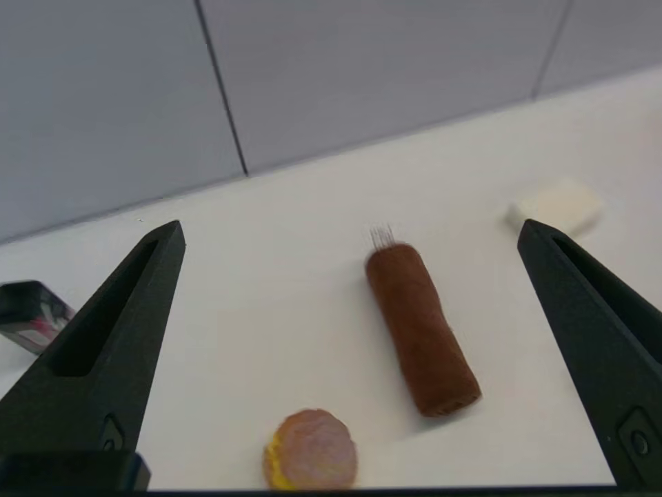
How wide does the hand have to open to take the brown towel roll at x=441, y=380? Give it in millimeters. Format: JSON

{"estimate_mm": 50}

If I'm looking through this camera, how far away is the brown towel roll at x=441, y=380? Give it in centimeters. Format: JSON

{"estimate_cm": 36.2}

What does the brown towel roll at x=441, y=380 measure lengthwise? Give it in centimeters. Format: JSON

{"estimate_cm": 16.2}

